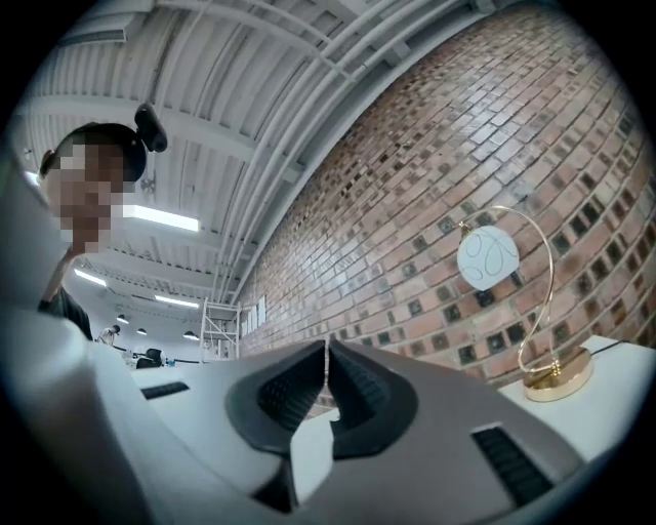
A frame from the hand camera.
sensor-to-spot at (235, 143) distance	1.2 meters
depth to the spot at (233, 235)	2.1 meters
estimated depth of the spot at (200, 274)	3.1 meters
